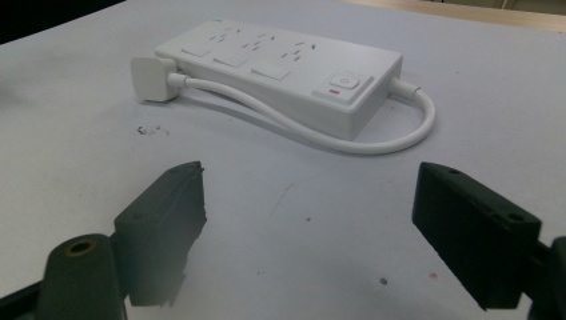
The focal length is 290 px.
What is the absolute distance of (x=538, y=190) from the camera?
15.1 centimetres

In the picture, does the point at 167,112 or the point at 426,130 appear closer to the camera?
the point at 426,130

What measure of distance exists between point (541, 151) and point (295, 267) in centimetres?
16.0

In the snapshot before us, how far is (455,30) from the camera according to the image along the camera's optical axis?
289 mm

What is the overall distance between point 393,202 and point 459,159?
0.177 ft

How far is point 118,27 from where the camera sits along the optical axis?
40.7 cm

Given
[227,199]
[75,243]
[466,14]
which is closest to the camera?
[75,243]

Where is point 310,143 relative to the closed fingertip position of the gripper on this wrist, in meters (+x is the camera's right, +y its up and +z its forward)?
(0.010, 0.017, 0.083)

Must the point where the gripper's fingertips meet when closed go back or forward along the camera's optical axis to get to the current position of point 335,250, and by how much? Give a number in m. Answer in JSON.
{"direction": "forward", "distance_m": 0.027}

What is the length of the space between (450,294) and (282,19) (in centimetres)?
33.9

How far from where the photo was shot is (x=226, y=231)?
154 millimetres

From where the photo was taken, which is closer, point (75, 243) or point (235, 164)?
point (75, 243)

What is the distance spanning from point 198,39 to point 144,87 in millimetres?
76

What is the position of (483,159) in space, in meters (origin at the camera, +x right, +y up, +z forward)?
(0.119, 0.000, 0.170)

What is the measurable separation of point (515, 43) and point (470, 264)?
0.279 m

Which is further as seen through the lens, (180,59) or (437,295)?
(180,59)

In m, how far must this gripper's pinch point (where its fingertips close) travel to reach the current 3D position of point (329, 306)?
0.058

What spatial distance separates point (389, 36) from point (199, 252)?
10.74 inches

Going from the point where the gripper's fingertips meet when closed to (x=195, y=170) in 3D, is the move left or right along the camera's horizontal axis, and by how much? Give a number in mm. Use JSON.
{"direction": "left", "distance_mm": 36}

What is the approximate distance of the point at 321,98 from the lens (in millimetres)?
189

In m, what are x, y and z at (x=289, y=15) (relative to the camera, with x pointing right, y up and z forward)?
(0.008, 0.182, 0.365)

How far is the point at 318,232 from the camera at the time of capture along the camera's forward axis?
0.147 meters

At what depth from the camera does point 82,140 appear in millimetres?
225

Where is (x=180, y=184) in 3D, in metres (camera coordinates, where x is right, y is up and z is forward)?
(-0.028, -0.007, 0.081)

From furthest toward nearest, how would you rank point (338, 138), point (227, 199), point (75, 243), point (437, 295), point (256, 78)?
point (256, 78) > point (338, 138) > point (227, 199) > point (437, 295) > point (75, 243)

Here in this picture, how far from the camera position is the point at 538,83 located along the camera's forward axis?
216 millimetres

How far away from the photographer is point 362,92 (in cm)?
18.8
